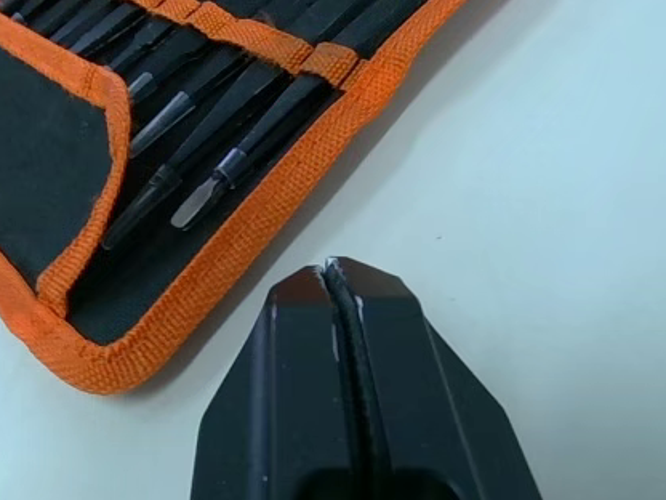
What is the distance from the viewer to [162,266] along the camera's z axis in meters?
0.131

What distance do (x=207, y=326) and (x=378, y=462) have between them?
7.6 centimetres

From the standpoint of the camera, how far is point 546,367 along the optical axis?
4.30 inches

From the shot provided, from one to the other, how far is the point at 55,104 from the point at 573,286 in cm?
13.3

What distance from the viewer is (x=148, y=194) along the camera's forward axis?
0.456 ft

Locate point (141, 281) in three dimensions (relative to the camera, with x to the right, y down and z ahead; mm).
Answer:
(-41, 7, 130)

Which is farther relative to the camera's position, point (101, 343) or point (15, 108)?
point (15, 108)

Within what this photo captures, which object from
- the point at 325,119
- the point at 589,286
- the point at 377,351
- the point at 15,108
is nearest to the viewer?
the point at 377,351

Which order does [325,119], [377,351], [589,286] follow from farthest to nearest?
[325,119] > [589,286] > [377,351]

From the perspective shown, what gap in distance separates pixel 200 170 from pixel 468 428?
0.097 metres

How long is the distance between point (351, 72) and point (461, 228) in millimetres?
45

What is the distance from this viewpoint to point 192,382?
0.123m

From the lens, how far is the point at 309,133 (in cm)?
13.4

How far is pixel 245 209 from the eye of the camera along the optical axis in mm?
126

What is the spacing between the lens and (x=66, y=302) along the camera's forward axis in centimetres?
13.0

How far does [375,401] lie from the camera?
6.5 centimetres

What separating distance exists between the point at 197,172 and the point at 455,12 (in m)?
0.076

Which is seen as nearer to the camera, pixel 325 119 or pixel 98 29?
pixel 325 119

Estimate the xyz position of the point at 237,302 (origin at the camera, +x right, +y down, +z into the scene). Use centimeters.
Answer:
(-2.0, 1.1, 13.1)

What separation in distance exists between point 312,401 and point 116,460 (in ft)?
0.237

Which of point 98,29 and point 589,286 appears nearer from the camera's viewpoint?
point 589,286

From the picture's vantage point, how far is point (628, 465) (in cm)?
10.0

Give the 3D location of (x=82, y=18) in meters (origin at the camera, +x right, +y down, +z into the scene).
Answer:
(-0.077, -0.071, 0.184)
